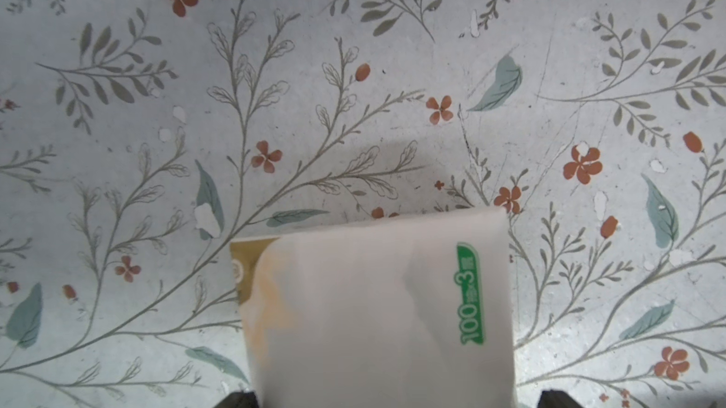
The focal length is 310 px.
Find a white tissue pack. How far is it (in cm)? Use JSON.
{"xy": [376, 305], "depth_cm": 9.0}
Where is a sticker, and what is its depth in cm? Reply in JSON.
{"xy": [468, 262], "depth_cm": 8.9}
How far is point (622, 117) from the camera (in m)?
0.134
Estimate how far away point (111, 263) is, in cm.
15.1
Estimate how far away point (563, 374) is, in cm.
14.2
